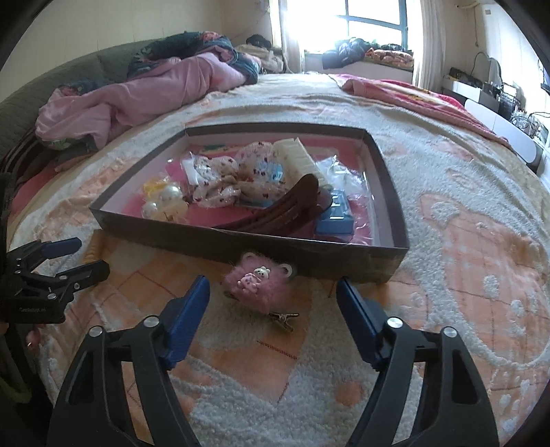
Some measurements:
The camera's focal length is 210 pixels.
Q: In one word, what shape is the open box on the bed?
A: Rectangular
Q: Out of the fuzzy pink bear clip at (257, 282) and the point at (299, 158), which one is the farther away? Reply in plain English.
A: The point at (299, 158) is further away.
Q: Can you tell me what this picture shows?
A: A box of small assorted items sits on a patterned blanket on a bed, with a fuzzy pink item in front of it and black gripper parts at the edges of the view.
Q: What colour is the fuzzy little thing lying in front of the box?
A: It is pink.
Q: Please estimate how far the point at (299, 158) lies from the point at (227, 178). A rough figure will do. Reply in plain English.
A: approx 70 millimetres
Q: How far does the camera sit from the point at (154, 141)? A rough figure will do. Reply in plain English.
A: About 434 millimetres from the camera.
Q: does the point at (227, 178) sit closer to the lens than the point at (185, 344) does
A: no
